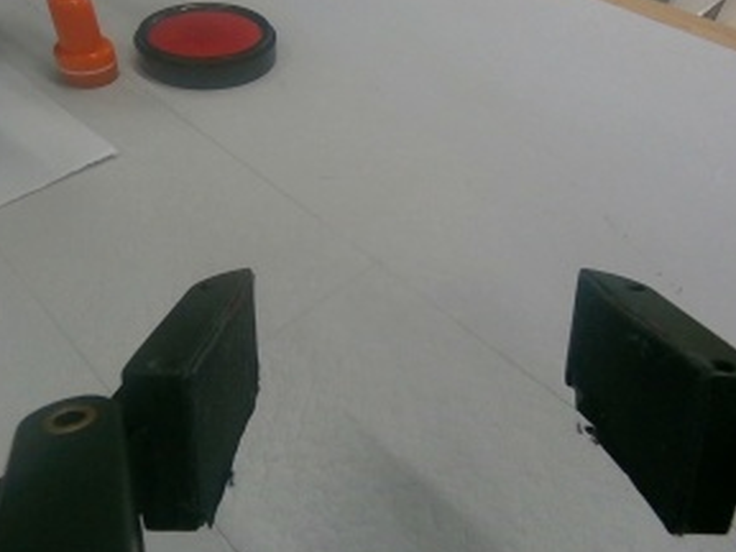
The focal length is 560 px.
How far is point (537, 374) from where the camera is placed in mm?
168

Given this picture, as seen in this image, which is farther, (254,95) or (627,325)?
(254,95)

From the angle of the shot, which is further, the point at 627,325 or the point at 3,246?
the point at 3,246

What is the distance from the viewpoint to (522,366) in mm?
169

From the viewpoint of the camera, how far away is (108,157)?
222 millimetres

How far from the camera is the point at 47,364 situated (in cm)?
15.7

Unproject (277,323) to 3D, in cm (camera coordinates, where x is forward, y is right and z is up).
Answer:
(17.3, -2.8, -1.5)

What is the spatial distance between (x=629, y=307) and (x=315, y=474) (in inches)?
3.58

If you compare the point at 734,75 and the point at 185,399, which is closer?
the point at 185,399

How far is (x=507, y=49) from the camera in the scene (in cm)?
31.4

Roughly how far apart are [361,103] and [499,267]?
11.4cm

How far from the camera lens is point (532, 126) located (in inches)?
10.30

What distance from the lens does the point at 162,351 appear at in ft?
0.23

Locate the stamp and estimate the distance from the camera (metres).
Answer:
(83, 39), 0.244 metres

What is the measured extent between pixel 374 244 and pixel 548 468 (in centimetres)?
9.4

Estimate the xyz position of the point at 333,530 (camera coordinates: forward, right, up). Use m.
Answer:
(0.133, -0.008, -0.061)

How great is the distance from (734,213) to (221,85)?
0.23 meters

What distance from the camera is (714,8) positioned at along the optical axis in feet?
5.83
